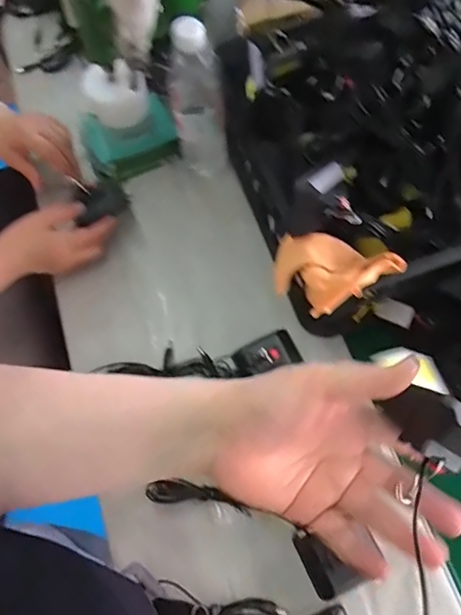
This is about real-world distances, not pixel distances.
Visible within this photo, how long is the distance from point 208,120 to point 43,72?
454 millimetres

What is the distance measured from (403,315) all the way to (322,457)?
34.5 cm

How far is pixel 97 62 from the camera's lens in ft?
2.118

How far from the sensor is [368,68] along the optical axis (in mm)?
515

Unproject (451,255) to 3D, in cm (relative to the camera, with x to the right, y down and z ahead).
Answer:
(23.5, -5.5, 51.8)

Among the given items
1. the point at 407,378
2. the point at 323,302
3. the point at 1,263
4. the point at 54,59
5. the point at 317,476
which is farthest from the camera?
the point at 54,59

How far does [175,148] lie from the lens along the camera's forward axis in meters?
0.739

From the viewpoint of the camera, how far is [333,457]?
28.1 cm

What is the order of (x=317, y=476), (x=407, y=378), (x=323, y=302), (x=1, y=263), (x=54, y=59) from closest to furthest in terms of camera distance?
(x=407, y=378), (x=317, y=476), (x=323, y=302), (x=1, y=263), (x=54, y=59)

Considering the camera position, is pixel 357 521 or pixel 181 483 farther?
pixel 181 483

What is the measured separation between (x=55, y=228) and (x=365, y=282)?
0.395m

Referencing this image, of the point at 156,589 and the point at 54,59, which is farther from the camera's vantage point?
the point at 54,59

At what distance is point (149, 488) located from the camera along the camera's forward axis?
1.766 ft

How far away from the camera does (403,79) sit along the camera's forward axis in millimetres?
534

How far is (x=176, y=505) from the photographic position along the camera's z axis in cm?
53.8

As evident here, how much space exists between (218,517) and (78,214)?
0.416 meters

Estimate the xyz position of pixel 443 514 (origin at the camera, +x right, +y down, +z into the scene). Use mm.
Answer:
(118, 114, 268)

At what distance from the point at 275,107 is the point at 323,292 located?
0.750 ft

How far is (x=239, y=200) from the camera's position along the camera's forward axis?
66.8 cm

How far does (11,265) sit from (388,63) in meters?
0.497

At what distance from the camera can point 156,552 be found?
0.533 m

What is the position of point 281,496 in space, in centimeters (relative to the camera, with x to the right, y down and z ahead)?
(2.9, 10.5, 27.2)

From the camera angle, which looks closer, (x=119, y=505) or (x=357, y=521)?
(x=357, y=521)
